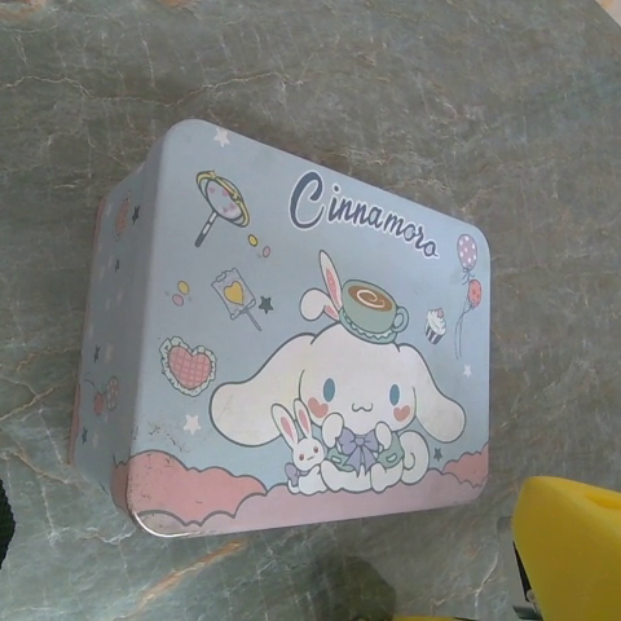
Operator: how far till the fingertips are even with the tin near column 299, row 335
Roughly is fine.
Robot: approx. 9 centimeters
